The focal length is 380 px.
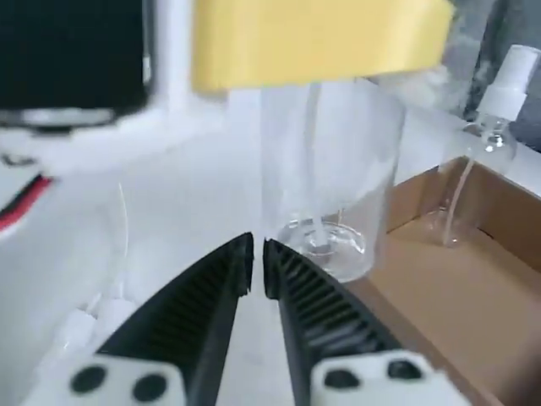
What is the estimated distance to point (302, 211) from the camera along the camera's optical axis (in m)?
0.358

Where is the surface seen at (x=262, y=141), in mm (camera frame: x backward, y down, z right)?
(-443, -72, -18)

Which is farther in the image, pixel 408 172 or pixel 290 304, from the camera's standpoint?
pixel 408 172

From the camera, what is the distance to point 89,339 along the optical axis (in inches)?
9.90

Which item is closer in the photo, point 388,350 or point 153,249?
point 388,350

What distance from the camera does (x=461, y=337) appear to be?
275mm

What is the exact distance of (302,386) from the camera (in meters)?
0.083

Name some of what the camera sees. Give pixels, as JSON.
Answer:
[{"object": "held bottle", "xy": [325, 194]}]

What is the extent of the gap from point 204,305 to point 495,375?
0.242 m

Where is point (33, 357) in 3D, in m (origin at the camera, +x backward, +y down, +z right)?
(-0.241, 0.097, -0.154)

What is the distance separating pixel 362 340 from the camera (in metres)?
0.089

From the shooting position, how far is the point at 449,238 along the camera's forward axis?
0.337 m

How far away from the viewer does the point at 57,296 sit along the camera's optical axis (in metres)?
0.275

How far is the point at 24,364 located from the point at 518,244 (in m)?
0.366

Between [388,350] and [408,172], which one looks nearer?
[388,350]

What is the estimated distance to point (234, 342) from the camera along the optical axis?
0.832ft

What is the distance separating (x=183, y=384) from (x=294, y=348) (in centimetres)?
2.9

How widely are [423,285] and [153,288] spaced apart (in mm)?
210
